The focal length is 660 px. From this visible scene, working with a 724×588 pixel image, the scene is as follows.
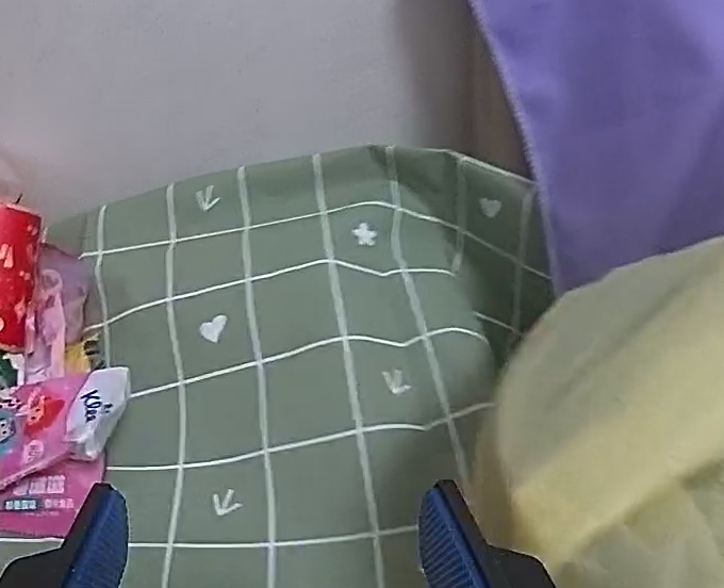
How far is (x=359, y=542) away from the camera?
0.282 meters

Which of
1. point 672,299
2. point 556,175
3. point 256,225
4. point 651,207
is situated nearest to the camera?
point 672,299

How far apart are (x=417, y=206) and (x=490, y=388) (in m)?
0.139

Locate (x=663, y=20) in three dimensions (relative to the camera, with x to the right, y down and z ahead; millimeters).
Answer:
(159, -141, 295)

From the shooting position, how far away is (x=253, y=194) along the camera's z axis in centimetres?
40.6

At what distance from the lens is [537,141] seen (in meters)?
0.343

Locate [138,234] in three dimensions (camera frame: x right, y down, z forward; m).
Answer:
(-0.139, -0.038, 0.398)

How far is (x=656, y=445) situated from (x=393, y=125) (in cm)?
30.1

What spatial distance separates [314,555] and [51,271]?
0.769 ft

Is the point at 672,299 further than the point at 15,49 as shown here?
No

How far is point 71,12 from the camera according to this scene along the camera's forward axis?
358mm

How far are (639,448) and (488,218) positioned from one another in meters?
0.233

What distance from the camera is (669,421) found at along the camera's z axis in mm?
171

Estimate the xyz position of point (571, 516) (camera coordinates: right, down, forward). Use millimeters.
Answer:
(56, 57, 161)

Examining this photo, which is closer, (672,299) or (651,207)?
(672,299)

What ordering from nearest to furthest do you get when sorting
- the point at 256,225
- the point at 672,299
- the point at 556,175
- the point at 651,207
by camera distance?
the point at 672,299 < the point at 651,207 < the point at 556,175 < the point at 256,225

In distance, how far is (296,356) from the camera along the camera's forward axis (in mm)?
337

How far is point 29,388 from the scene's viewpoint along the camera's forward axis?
313 millimetres

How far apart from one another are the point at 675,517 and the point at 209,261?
0.294 meters

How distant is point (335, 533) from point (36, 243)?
0.245m

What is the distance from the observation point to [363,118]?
41.6 centimetres

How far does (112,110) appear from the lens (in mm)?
394

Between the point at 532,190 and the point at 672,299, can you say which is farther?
the point at 532,190
